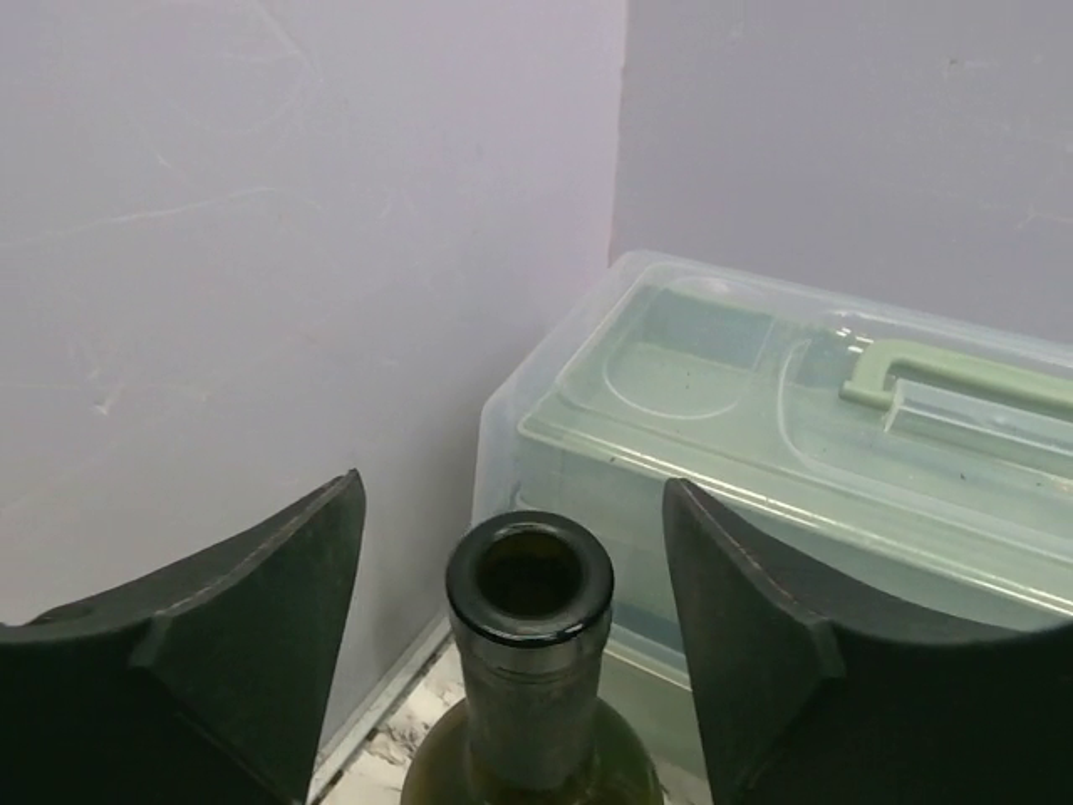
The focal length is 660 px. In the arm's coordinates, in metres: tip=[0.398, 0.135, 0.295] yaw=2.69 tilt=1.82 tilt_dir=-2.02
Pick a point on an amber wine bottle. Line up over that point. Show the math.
Amber wine bottle: at (530, 737)
Spot straight below the gripper: (509, 672)
Offset right in the image: about 0.005 m
Offset up in the image: about -0.045 m
Image right, in the arm's axes = (cos(yaw), sin(yaw)) = (cos(2.69), sin(2.69)) = (-0.900, 0.436)
Image up, in the arm's axes = (-sin(yaw), cos(yaw)) = (-0.436, -0.900)
Move = offset right * image right + offset up * image up = 0.005 * (-0.900, 0.436) + (-0.045) * (-0.436, -0.900) = (0.015, 0.043) m
Goal = tip + move = (0.398, 0.135) + (0.015, 0.043) = (0.413, 0.178) m
Length of the move = sqrt(0.015^2 + 0.043^2) = 0.046 m
Already lined up (within 0.02 m)? 0.046 >= 0.02, so no
